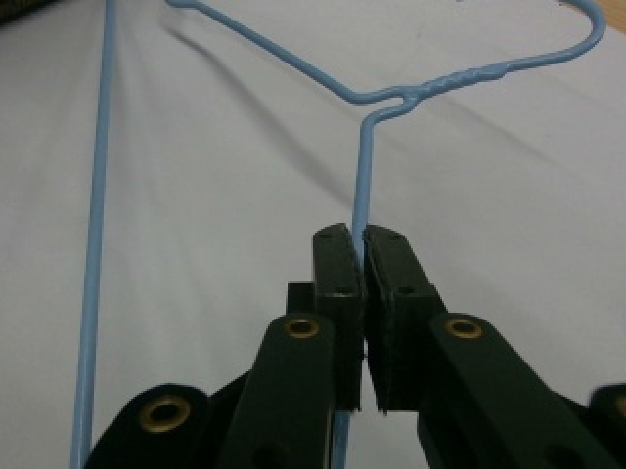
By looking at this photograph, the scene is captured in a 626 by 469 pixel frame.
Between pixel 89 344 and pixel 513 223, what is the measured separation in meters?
0.180

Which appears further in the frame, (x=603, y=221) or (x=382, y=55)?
(x=382, y=55)

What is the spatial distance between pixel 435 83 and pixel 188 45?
0.450 ft

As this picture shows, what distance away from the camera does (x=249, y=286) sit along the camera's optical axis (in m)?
0.168

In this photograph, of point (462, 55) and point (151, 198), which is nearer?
point (151, 198)

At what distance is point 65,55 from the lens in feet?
0.745

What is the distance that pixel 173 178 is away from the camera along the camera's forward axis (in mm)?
192

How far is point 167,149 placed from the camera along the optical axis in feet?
0.655

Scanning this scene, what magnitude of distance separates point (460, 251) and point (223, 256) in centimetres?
9.9

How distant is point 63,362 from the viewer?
15.1cm

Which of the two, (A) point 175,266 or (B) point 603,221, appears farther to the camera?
(B) point 603,221

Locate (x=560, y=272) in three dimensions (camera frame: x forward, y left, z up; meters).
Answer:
(0.177, -0.104, -0.016)

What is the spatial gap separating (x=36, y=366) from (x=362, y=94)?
18.7 centimetres

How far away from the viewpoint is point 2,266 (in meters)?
0.167

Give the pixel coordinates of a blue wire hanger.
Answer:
(364, 176)

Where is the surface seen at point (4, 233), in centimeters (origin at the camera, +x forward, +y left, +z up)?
(17.4, 12.6, 0.0)

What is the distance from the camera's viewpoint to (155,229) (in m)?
0.179

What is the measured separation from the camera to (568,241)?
18.5cm
